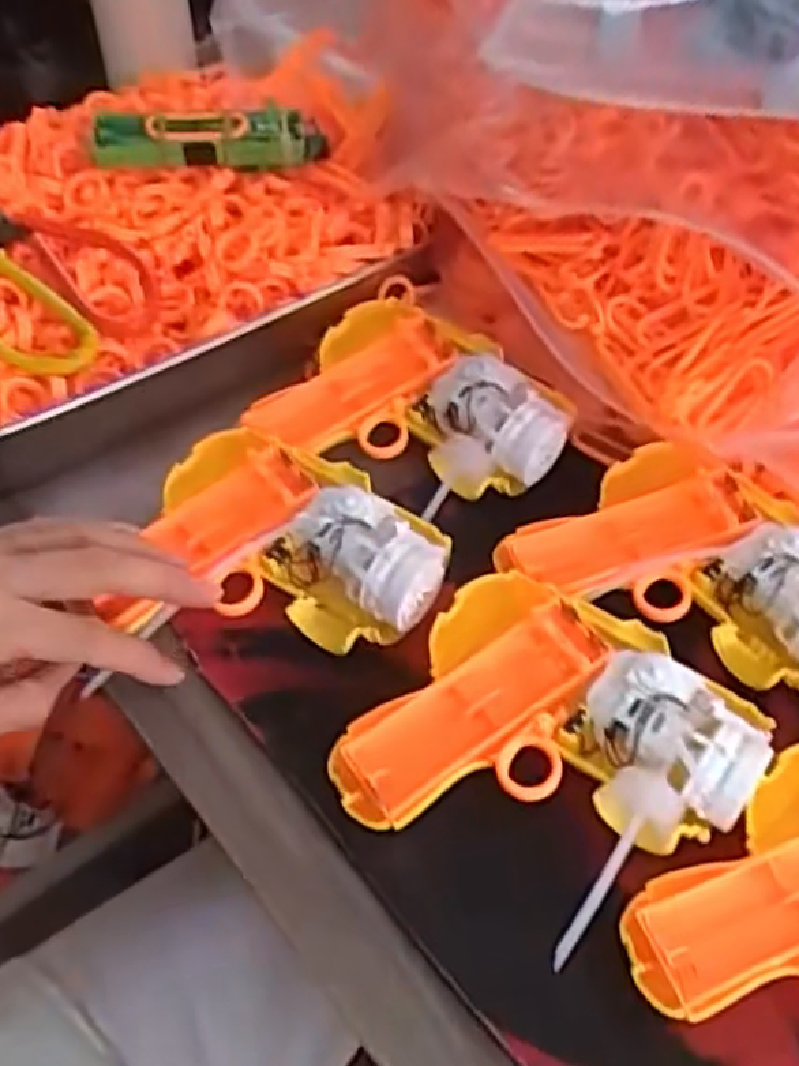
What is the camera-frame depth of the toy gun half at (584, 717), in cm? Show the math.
Edge pixels: (439, 615), (725, 831)
True size across the view: about 13.6 cm
Size in the image = sqrt((725 - 439)^2 + (831 - 615)^2) = 358 px
Focal length: about 970 px
Depth = focal length * true size / size in the image = 970 * 13.6 / 358 = 36.8 cm
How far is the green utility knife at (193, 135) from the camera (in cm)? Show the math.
Edge pixels: (89, 146), (326, 138)
True size across the view: about 12.9 cm
Size in the image = sqrt((326 - 89)^2 + (146 - 138)^2) = 237 px
Depth = focal length * true size / size in the image = 970 * 12.9 / 237 = 52.8 cm
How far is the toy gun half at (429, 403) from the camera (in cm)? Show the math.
Edge pixels: (325, 336), (542, 479)
True size across the view: about 13.1 cm
Size in the image = sqrt((542 - 325)^2 + (479 - 336)^2) = 260 px
Depth = focal length * true size / size in the image = 970 * 13.1 / 260 = 48.9 cm
